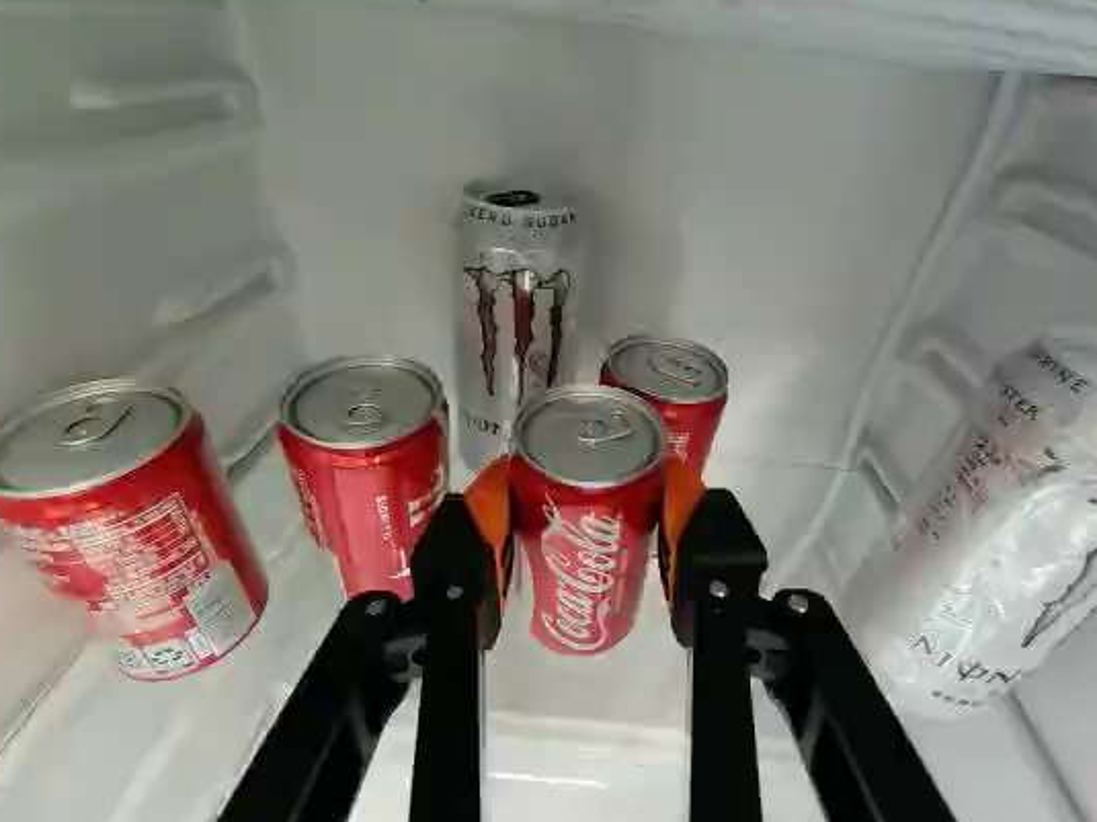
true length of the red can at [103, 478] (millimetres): 106
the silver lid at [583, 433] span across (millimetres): 47
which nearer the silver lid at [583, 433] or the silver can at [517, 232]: silver lid
